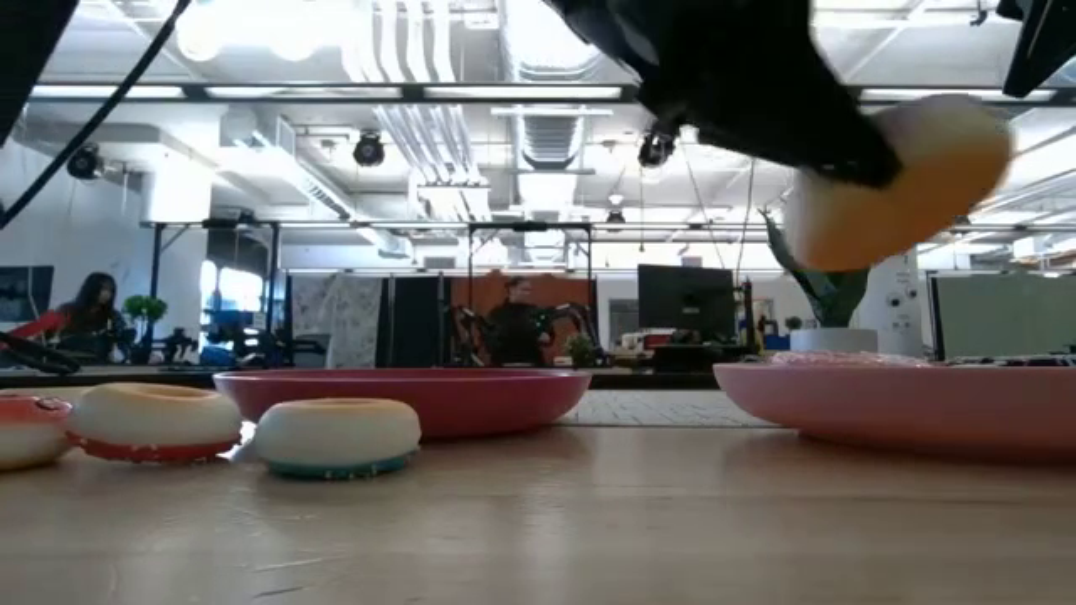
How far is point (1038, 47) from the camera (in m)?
0.27
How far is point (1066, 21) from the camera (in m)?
0.26
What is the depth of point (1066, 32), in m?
0.27
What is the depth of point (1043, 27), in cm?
26.9
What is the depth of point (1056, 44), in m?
0.27
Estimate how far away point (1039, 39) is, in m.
0.27
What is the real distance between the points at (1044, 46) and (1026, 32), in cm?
5.7
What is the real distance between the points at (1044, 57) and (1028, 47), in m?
0.05
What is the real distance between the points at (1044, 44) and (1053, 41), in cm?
0.3
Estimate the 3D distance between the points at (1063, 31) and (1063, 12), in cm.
0.8
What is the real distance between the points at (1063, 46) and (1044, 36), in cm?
0.9
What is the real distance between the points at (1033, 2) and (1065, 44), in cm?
7.1
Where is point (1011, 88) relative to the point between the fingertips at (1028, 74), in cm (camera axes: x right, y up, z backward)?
0.7, 0.0, -1.9
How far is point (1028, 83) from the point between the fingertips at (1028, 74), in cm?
2.1
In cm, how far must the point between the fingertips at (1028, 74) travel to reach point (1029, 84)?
2.1
